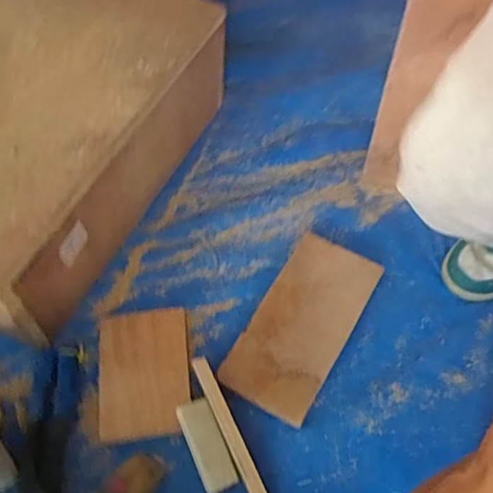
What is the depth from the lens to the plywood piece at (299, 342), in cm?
69.0
